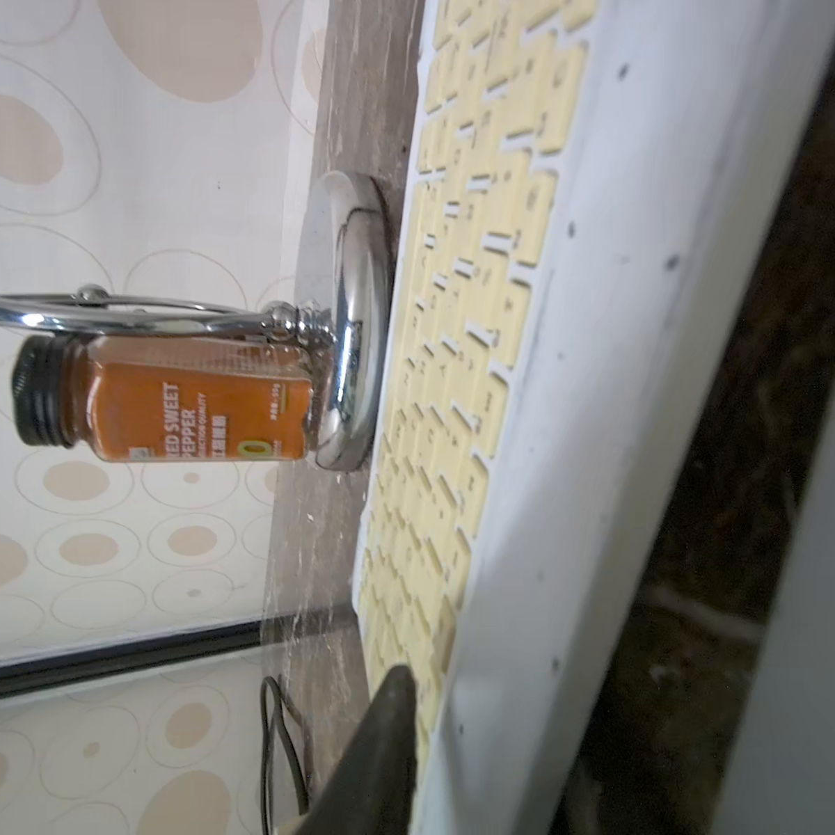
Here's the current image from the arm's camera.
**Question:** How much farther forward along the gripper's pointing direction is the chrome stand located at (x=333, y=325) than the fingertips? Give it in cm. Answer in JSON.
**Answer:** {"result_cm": 13.4}

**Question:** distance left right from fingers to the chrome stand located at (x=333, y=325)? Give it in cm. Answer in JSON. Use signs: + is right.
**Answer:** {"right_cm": -6.4}

